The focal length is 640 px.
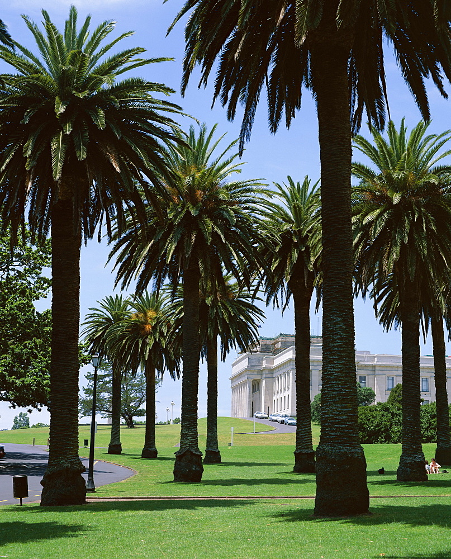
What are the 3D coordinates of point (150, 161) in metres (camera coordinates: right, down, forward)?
(-2.65, -4.17, 22.70)

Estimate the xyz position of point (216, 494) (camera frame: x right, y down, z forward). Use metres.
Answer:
(-0.35, 8.32, 24.75)

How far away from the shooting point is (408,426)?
29.0 meters

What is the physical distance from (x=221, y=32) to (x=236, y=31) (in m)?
0.45

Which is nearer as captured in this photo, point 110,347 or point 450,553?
point 450,553

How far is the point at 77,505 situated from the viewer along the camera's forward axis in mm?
20281

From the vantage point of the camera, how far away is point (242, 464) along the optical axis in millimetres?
48750

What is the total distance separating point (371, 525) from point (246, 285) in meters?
19.8

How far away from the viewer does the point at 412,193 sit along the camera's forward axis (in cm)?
2783

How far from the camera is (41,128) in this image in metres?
20.4

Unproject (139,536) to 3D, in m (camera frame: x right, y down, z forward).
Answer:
(-1.75, 5.28, 13.14)

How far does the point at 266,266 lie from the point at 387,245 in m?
7.14

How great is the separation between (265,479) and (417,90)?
21.0 m

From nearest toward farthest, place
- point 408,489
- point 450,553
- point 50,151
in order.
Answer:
point 450,553 < point 50,151 < point 408,489

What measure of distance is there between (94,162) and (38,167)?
183cm

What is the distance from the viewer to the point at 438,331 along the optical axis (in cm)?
4041

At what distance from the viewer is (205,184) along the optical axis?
31109 mm

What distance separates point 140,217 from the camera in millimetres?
22969

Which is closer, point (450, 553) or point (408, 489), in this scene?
point (450, 553)

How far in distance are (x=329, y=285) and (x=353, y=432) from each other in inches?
140

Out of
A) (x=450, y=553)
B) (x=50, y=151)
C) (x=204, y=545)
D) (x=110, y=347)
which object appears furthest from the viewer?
(x=110, y=347)

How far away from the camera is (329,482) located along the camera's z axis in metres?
14.5

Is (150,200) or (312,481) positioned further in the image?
(312,481)
